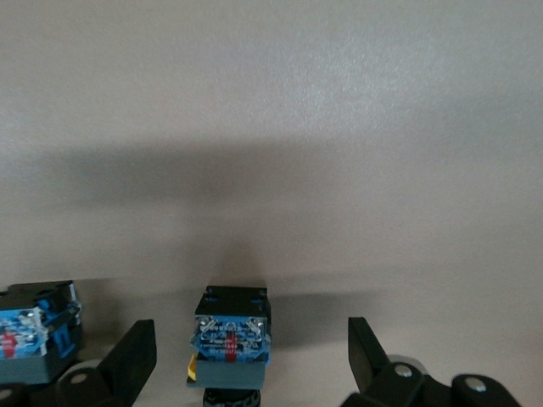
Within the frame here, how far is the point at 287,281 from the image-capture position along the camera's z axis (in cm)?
17.2

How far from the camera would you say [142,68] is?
5.83 inches

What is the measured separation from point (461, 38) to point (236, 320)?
6.40 inches

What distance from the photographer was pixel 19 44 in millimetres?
146

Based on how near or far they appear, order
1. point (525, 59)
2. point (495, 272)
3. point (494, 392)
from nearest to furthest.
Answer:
point (494, 392)
point (525, 59)
point (495, 272)

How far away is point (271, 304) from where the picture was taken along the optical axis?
0.175 m

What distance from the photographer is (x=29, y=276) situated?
0.561 ft

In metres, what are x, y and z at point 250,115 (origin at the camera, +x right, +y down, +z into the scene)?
(-0.011, -0.042, 0.153)

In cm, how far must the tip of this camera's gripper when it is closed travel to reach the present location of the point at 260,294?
1.5

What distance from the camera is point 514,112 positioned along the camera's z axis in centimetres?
15.3

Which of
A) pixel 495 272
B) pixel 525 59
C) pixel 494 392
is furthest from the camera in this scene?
pixel 495 272

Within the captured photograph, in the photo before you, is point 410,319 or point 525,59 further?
point 410,319

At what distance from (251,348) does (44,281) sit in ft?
0.381

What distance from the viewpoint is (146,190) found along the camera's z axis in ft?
0.528

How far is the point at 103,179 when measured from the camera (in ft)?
0.524

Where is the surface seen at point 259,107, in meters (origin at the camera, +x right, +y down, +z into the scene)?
(-0.007, -0.045, 0.152)

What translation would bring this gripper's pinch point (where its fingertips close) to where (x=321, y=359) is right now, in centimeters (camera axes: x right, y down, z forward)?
(3.7, 2.6, 1.8)

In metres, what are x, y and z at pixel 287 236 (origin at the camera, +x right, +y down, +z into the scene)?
(0.007, 0.016, 0.166)

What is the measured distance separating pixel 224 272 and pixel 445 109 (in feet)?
0.439

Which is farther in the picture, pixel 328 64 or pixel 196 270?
pixel 196 270

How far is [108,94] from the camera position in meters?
0.151

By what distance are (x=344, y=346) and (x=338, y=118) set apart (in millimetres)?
122

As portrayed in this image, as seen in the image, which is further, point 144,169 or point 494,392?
point 144,169

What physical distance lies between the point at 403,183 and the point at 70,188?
164 millimetres

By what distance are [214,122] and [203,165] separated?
21 millimetres

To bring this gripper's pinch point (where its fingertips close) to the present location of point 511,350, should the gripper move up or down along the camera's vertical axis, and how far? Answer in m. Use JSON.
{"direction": "down", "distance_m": 0.022}

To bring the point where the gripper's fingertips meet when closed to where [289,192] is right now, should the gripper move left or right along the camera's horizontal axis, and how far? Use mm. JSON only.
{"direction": "right", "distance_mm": 19}
